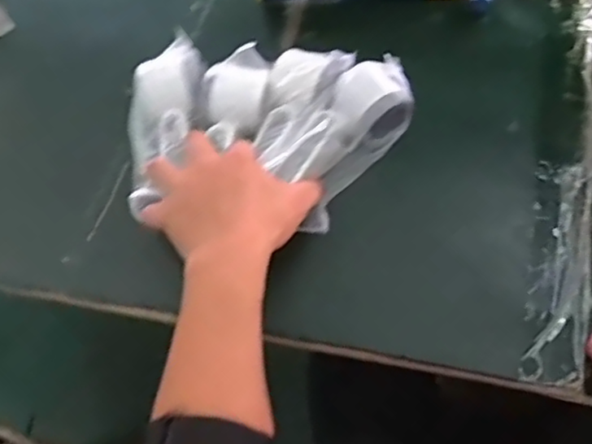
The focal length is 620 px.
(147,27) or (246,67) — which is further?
(147,27)

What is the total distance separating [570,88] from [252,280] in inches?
13.94

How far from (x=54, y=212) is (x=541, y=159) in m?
0.499

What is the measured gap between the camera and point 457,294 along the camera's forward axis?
536mm

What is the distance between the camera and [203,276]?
418 mm

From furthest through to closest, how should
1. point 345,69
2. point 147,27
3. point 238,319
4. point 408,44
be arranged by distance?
point 147,27
point 408,44
point 345,69
point 238,319

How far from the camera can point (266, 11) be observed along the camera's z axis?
25.15 inches

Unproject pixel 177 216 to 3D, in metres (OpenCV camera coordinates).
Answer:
(-0.084, -0.006, 0.479)

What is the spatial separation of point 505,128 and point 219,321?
0.323 m

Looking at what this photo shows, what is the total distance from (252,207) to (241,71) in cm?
15.0

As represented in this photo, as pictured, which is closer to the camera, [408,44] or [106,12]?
[408,44]

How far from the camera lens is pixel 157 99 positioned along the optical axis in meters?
0.560

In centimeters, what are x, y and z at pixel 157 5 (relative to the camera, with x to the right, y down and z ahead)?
(-14.6, -23.3, 67.2)

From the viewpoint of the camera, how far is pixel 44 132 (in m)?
0.678

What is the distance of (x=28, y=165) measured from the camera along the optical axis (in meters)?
0.683

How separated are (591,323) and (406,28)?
0.325 meters

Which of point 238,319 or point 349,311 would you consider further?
point 349,311

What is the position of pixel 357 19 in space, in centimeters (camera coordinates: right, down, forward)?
(6.2, -20.6, 61.1)

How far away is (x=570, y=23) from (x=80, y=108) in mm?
515

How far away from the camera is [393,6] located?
2.003ft

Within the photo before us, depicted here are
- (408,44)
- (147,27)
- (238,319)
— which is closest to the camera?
(238,319)

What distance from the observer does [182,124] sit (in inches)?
21.80

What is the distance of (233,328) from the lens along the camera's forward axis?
0.415m
